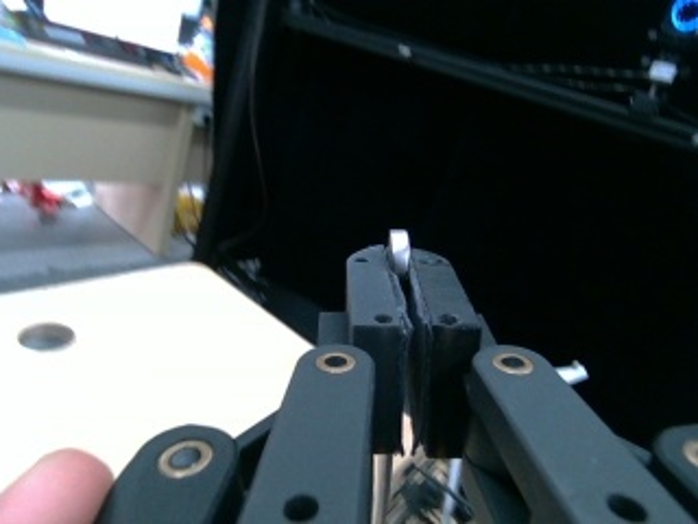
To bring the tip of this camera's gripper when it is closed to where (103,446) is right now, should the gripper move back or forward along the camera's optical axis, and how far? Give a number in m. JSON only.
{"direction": "forward", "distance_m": 0.267}

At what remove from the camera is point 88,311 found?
0.527 m

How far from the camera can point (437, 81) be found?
120.5 centimetres

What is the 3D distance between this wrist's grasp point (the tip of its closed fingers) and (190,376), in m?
0.424

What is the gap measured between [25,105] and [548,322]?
1.616 m

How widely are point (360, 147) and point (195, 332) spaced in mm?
937

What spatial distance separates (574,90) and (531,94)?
0.317 ft

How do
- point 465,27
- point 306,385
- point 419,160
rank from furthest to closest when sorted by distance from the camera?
1. point 419,160
2. point 465,27
3. point 306,385

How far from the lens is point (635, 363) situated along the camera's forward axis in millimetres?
1048

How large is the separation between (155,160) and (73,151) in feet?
1.011

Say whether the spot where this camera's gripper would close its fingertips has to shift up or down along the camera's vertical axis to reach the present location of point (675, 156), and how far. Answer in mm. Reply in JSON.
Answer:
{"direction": "up", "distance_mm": 220}

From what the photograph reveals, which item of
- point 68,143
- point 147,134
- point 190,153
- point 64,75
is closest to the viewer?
point 64,75

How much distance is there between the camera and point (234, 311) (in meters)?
0.618

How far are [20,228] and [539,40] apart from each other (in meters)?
1.985

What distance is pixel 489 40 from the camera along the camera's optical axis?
3.662 ft

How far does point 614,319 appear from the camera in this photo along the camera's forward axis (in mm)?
1059

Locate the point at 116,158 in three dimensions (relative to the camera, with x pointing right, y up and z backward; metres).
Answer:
(-0.852, 0.380, -1.735)

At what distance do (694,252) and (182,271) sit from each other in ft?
3.233

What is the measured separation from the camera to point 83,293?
1.816ft

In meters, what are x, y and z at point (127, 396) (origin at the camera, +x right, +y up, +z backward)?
(-0.204, -0.124, -0.436)

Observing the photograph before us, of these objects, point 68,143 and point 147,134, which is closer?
point 68,143

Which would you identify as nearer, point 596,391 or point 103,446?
point 103,446

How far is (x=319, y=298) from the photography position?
61.03 inches

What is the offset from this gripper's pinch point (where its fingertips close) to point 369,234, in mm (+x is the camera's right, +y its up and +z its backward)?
(49, 88, -1280)

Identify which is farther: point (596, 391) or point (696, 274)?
point (596, 391)

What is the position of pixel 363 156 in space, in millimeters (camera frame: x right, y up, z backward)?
(40, 305, -1366)

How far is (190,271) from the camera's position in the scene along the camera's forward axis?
0.675 m
